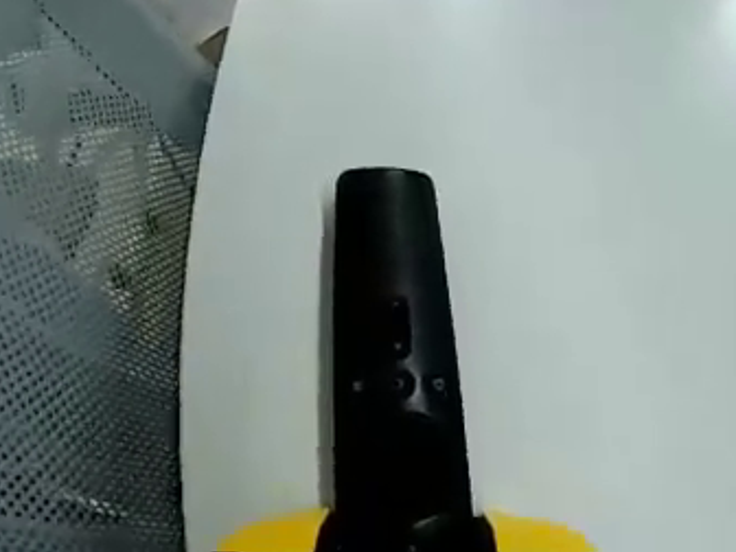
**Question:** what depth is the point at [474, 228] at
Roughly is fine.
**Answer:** Approximately 17 cm.

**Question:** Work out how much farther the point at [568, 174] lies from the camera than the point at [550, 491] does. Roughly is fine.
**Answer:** My estimate is 6 cm.

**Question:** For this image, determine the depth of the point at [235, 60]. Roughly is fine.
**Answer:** The depth is 24 cm.

